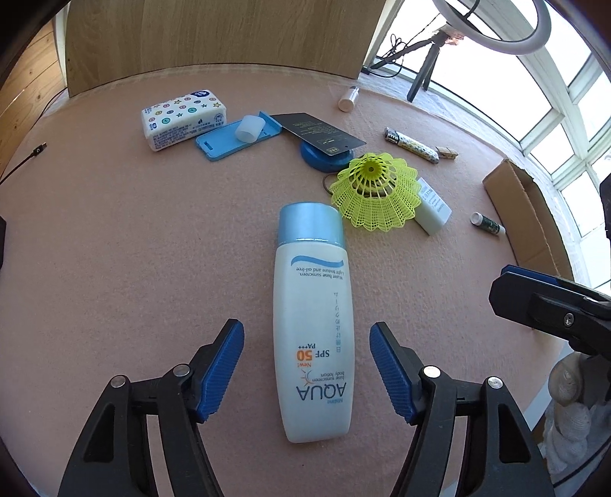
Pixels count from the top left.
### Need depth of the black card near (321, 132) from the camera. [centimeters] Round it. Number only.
24

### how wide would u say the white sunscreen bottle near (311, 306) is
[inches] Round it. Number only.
2

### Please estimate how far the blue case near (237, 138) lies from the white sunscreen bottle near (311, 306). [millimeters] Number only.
192

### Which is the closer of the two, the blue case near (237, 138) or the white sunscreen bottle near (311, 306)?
white sunscreen bottle

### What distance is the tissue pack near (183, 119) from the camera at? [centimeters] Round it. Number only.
18

